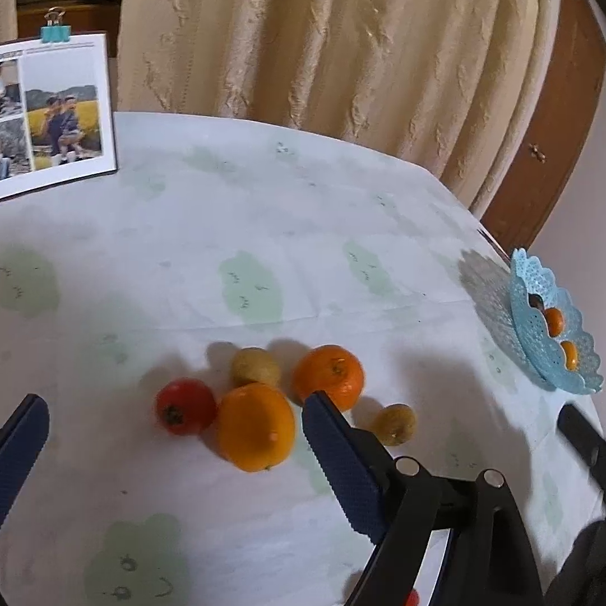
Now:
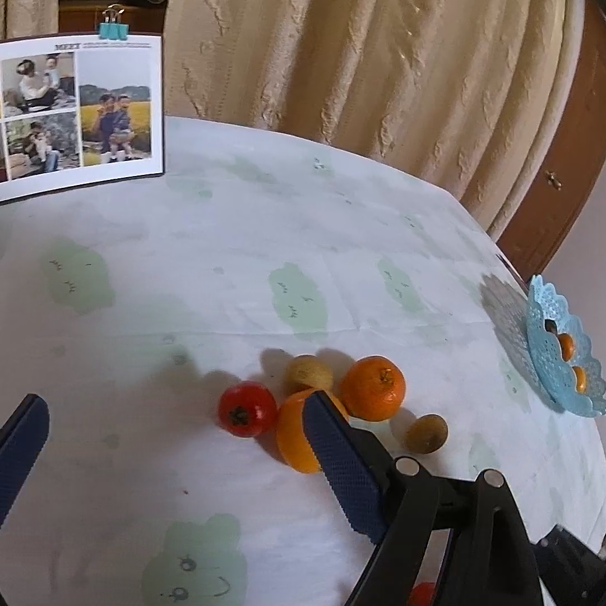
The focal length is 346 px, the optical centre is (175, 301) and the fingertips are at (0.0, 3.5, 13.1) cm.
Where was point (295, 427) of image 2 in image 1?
[238, 424]
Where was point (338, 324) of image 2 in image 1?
[295, 312]
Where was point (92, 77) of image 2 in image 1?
[37, 82]
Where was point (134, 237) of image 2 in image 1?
[82, 237]
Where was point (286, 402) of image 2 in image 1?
[227, 397]
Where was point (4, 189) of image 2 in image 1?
out of view
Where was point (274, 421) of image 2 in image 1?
[214, 418]
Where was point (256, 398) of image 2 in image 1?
[194, 394]
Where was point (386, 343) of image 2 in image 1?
[350, 329]
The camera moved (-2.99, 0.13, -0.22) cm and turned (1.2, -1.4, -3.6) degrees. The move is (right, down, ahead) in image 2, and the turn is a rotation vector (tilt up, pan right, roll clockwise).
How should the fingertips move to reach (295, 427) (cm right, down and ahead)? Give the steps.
In image 1: (238, 424)
Lens distortion: too large to triangulate
Estimated depth ≈ 14.3 cm
Right of the camera ≈ 5.5 cm
Down from the camera ≈ 5.7 cm
Offset = (right, down, depth) − fingertips = (5.5, 5.7, 14.3) − (0.0, 3.5, 13.1) = (5.5, 2.2, 1.2) cm
Between the fingers? no
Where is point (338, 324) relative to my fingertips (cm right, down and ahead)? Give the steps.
In image 1: (295, 312)
Lens distortion: too large to triangulate
Estimated depth ≈ 22.5 cm
Right of the camera ≈ 11.5 cm
Down from the camera ≈ 1.7 cm
Offset = (right, down, depth) − fingertips = (11.5, 1.7, 22.5) − (0.0, 3.5, 13.1) = (11.5, -1.8, 9.4) cm
Between the fingers? no
